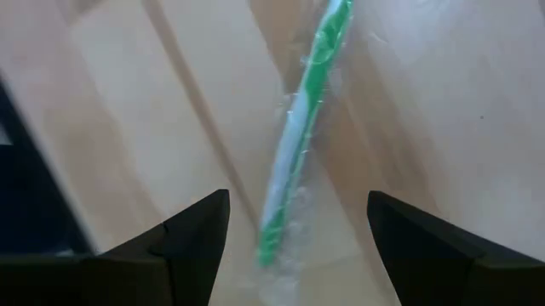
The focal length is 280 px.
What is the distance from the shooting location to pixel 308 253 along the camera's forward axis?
130 millimetres

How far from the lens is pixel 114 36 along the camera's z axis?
13.5 cm

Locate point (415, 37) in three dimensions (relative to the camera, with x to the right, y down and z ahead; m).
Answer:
(0.053, -0.043, 0.102)

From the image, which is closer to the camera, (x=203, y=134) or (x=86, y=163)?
(x=203, y=134)

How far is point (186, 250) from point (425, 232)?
0.061 metres

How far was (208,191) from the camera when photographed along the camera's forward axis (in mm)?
138

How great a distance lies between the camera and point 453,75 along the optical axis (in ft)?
0.333

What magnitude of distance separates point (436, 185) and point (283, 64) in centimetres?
8.0

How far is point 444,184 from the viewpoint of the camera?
0.359 feet

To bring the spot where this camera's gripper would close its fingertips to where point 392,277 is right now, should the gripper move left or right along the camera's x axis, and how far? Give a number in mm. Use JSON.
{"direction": "right", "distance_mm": 28}

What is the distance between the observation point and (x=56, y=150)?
0.159 metres

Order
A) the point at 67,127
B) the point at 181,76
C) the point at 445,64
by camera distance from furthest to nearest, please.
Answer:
the point at 67,127, the point at 181,76, the point at 445,64

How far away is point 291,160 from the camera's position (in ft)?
0.396

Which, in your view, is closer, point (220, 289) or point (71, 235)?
point (220, 289)

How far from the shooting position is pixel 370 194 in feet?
0.349

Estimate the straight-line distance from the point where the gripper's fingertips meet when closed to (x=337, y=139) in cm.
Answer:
3.1

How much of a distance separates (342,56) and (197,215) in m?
0.081

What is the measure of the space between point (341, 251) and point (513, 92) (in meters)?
0.091

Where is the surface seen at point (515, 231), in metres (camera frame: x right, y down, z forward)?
(0.094, 0.030, 0.106)

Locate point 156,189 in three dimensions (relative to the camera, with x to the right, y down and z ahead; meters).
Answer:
(-0.062, 0.019, 0.146)

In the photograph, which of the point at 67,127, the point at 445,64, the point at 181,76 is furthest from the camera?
the point at 67,127

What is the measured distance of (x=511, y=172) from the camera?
103mm

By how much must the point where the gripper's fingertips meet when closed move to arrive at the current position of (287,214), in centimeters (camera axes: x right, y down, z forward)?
(-0.4, 0.9, 1.9)

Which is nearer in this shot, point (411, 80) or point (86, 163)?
point (411, 80)

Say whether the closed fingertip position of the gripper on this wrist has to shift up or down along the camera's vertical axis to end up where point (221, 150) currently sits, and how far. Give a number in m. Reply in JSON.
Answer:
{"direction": "up", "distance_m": 0.021}

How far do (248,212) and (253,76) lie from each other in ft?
0.209

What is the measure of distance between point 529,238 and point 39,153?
0.805 ft
